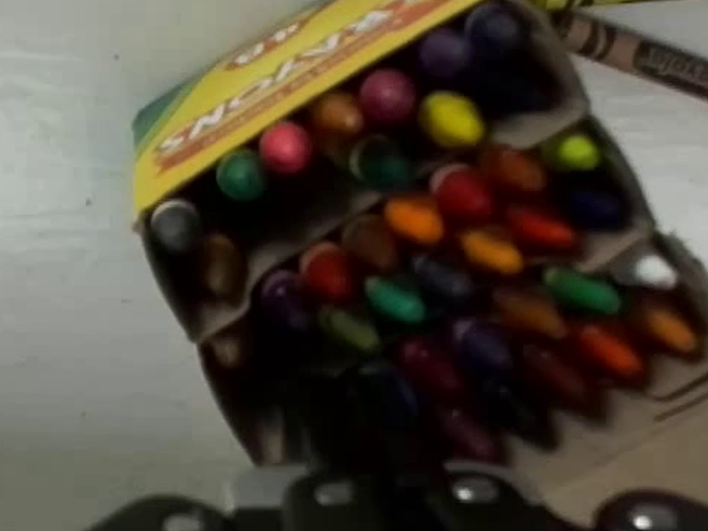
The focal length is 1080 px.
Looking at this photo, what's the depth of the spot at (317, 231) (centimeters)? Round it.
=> 18
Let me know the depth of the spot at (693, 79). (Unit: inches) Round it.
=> 11
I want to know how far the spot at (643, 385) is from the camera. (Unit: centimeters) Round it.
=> 17
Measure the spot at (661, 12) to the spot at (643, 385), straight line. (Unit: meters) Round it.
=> 0.14
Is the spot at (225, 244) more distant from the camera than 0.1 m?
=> Yes.
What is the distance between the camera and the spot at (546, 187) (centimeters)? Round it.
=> 17
